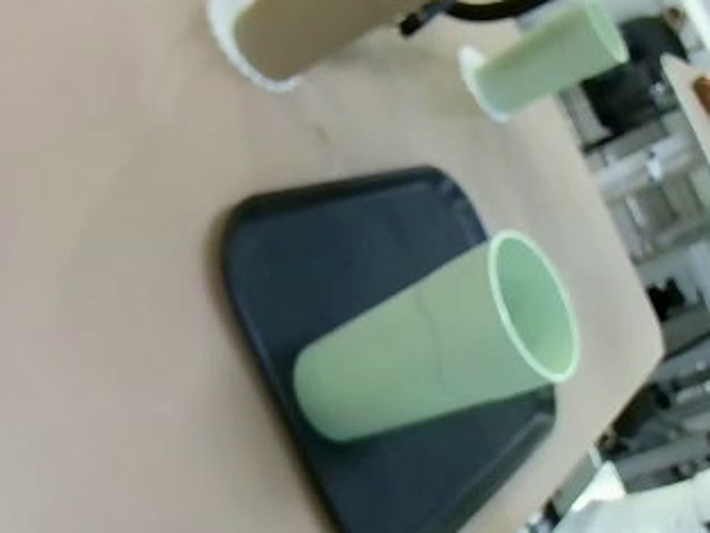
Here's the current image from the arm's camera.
Camera distance of point (640, 64)?
~318.1 cm
How far does the camera sit from point (200, 332)?
~47.2 cm
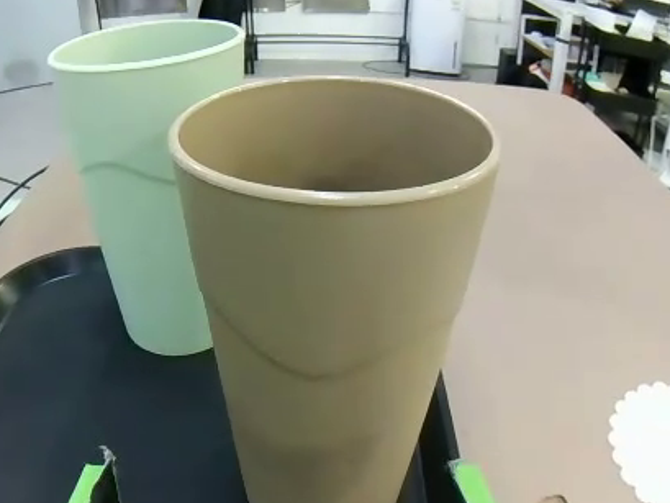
Camera distance of point (597, 33)?
~230.8 cm
How far does the camera sit from point (213, 426)?
~26.3 cm
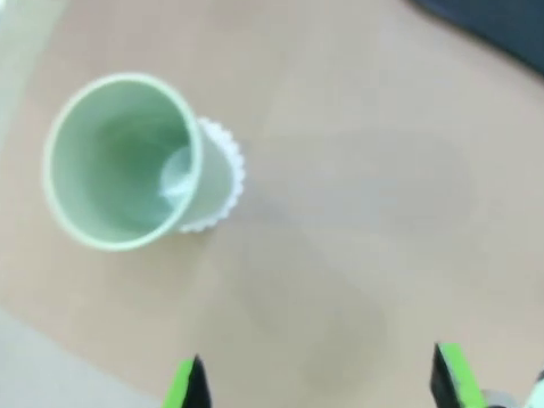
Camera distance of point (532, 73)?
~33.1 cm
How far does the camera sit from point (542, 79)?
~33.1 cm
